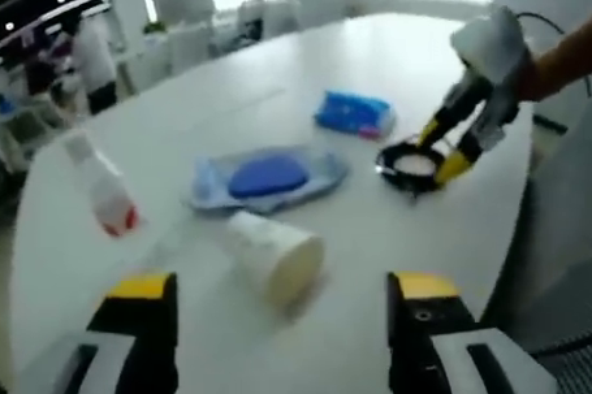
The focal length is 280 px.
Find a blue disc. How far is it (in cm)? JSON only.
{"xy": [276, 173], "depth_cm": 37.9}
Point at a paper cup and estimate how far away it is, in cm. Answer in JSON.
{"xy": [282, 256], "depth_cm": 20.6}
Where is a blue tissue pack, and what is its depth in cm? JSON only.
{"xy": [349, 113], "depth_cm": 48.0}
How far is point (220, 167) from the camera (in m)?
0.410
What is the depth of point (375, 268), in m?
0.244
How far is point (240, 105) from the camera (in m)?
0.644
